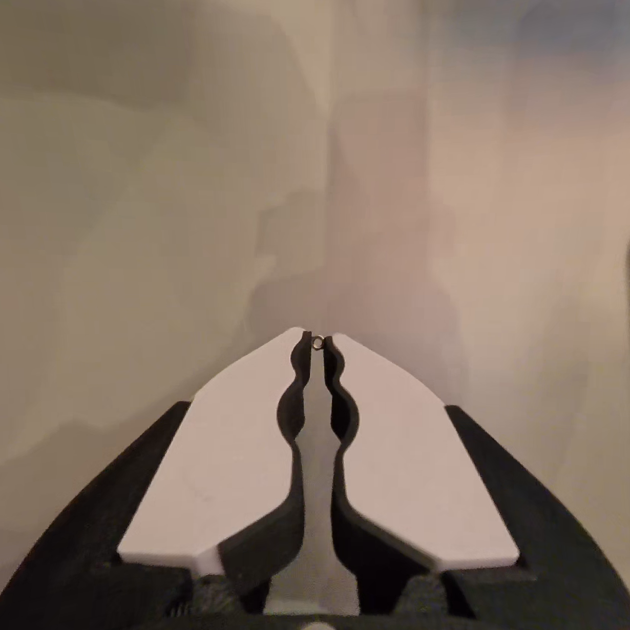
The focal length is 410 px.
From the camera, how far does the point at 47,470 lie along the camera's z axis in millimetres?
174

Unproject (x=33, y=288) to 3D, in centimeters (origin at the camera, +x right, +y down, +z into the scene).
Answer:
(-13.3, -1.1, 19.9)

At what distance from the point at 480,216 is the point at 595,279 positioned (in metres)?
0.063

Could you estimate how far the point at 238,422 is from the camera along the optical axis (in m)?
0.088

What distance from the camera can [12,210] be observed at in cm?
21.1

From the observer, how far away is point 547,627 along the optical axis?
0.051m

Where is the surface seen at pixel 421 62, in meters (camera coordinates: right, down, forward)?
(0.058, -0.131, 0.237)

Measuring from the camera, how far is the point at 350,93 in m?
0.231

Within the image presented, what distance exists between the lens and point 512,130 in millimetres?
225

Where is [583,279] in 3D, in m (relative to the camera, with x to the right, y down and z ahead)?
(0.130, -0.015, 0.200)

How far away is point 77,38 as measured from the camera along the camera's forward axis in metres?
0.241

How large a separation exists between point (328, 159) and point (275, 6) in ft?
0.318

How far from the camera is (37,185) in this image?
215 mm

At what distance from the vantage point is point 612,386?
18.5cm
